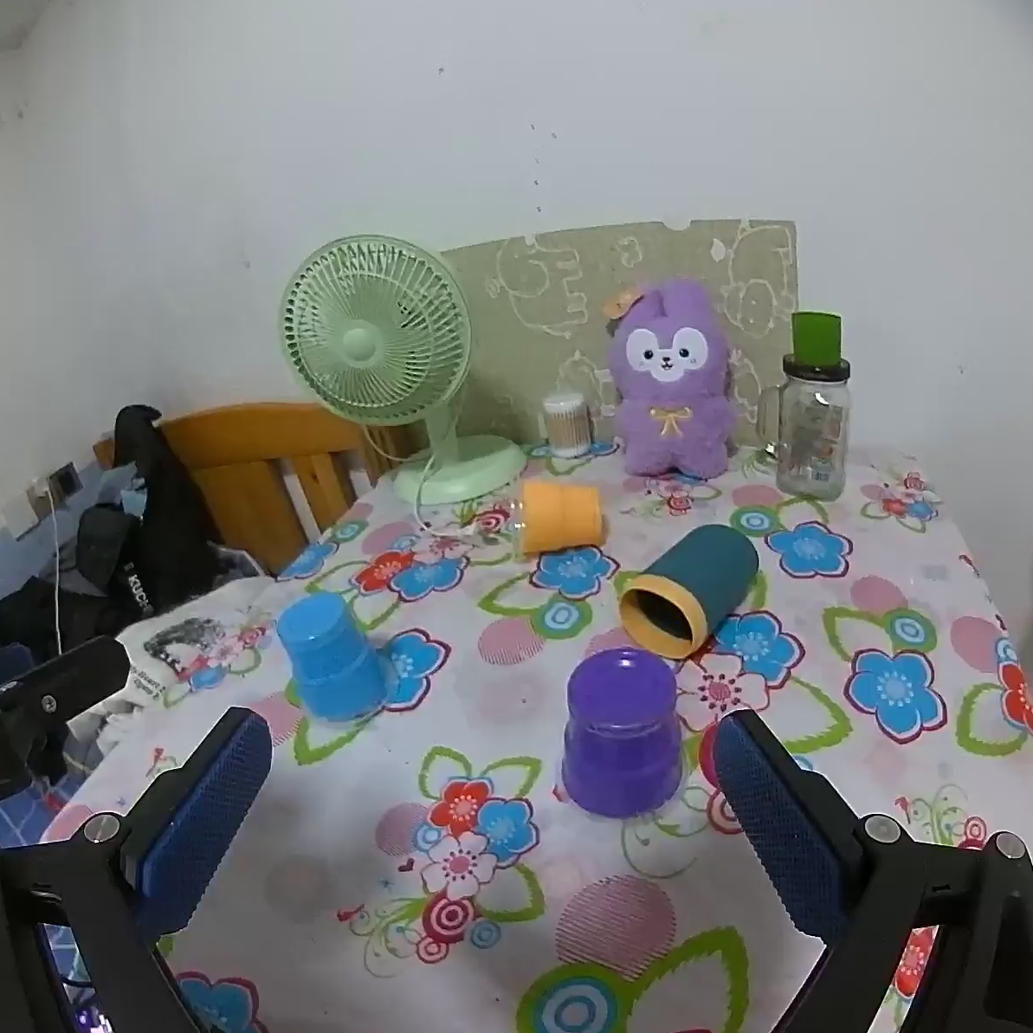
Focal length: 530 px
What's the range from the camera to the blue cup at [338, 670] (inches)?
Maybe 13.7 in.
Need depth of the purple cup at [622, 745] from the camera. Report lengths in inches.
It's 9.3 in away.
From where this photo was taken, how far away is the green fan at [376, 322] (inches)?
It's roughly 19.1 in from the lens.
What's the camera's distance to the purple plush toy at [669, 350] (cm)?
That's 52.7 cm.
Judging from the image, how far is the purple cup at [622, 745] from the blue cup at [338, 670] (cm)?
Roughly 20.0 cm in a straight line.
